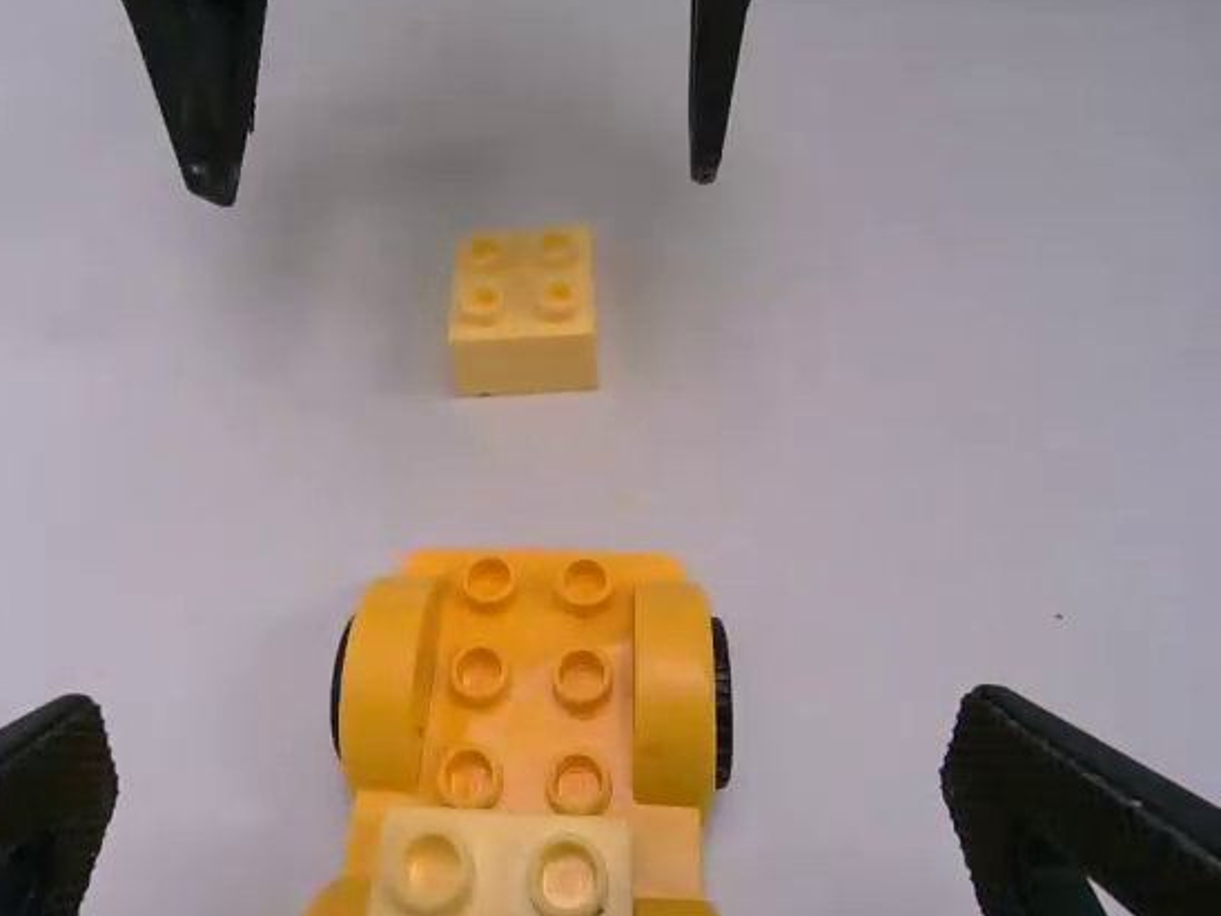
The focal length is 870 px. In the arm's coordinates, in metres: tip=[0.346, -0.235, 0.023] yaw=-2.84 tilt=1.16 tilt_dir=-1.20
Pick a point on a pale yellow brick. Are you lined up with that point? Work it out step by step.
Pale yellow brick: pixel (497, 890)
Spot straight below the gripper: (556, 800)
Error right in the image ≈ -0.007 m
Error up in the image ≈ -0.010 m
Image right, in the arm's axes = (cos(yaw), sin(yaw)) = (cos(-2.84), sin(-2.84)) = (-0.955, -0.297)
Image up, in the arm's axes = (-sin(yaw), cos(yaw)) = (0.297, -0.955)
Move = error right × image right + error up × image up = -0.007 × (-0.955, -0.297) + (-0.010) × (0.297, -0.955) = (0.004, 0.012) m
Goal = tip + move = (0.346, -0.235) + (0.004, 0.012) = (0.350, -0.223) m
Distance to move = √(0.004² + 0.012²) = 0.013 m
Lined up (within 0.02 m)? 0.013 < 0.02, so yes
